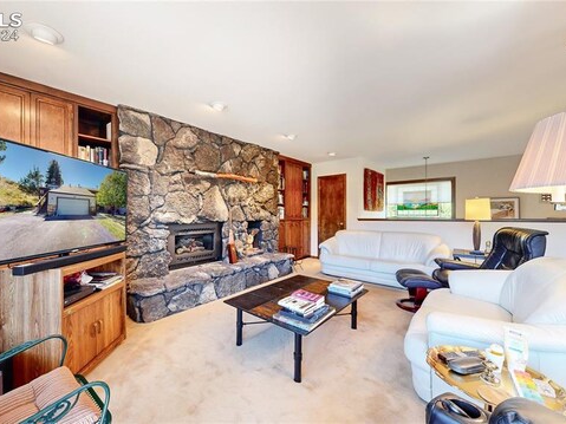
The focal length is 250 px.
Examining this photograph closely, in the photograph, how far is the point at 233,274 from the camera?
343 cm

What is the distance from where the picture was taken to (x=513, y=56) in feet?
7.04

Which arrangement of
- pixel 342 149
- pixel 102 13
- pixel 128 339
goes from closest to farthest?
pixel 102 13
pixel 128 339
pixel 342 149

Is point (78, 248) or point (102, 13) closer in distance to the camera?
point (102, 13)

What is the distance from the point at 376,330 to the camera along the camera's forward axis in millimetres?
2587

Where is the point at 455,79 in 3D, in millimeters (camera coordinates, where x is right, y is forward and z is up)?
(1488, 2465, 1176)

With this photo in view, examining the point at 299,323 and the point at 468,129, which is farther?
the point at 468,129

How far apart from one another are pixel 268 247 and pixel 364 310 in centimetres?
217

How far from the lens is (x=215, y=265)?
3566 millimetres

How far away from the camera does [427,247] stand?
13.7 feet

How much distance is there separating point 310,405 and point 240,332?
0.81 m

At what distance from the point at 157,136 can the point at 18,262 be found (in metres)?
2.10

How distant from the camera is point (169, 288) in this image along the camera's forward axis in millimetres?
2624

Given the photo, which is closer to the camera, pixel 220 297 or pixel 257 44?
pixel 257 44

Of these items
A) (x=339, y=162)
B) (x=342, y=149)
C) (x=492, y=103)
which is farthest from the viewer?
(x=339, y=162)

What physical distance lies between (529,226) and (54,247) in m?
5.82

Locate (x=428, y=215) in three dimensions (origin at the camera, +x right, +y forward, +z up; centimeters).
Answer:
(375, 729, -10)

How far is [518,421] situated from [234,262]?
11.3ft

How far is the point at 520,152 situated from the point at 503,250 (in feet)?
13.0

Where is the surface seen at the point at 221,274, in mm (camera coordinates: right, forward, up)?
(-857, 3242, -835)

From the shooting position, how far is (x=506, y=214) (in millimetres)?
6330

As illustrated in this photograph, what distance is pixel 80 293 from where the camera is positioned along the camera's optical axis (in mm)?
1586

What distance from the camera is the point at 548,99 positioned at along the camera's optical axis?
3.04m
